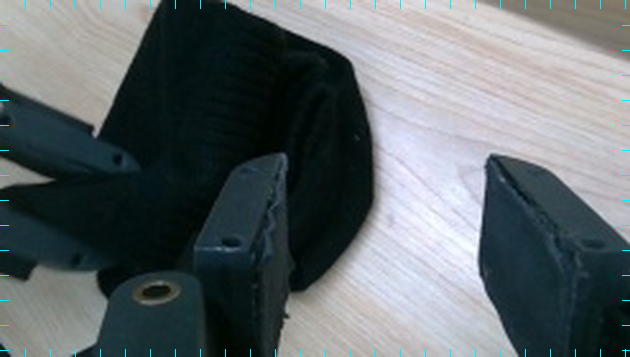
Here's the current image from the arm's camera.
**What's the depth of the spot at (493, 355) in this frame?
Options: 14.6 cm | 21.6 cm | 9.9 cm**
14.6 cm

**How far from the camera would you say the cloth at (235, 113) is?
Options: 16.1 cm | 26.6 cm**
16.1 cm

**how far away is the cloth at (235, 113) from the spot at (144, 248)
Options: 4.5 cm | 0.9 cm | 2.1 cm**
4.5 cm

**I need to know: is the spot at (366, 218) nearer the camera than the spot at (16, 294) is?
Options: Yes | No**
Yes

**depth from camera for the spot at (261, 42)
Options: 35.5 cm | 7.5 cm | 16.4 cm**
16.4 cm

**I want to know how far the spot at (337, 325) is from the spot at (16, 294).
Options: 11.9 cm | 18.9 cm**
11.9 cm

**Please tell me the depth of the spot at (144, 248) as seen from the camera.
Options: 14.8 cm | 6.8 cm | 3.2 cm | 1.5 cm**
14.8 cm

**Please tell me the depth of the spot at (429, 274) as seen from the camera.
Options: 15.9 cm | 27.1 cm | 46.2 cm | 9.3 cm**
15.9 cm

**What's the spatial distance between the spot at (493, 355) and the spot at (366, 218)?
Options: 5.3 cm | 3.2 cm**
5.3 cm

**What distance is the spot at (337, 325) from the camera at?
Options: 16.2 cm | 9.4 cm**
16.2 cm

